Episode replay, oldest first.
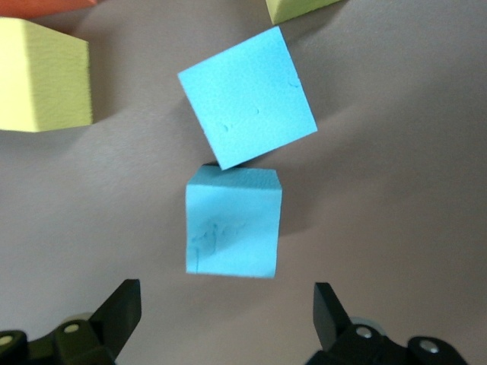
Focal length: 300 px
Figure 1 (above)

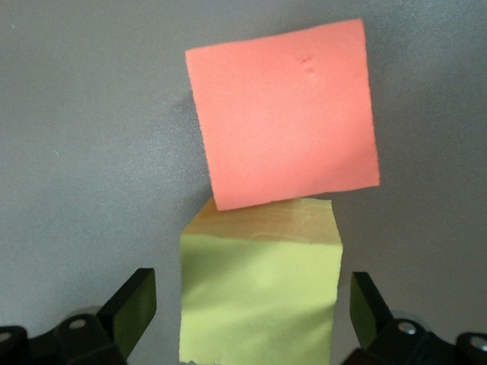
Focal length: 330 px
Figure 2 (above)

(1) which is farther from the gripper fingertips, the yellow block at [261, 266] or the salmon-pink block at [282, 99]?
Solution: The salmon-pink block
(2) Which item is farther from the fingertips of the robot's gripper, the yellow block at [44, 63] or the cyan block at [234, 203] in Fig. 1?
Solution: The yellow block
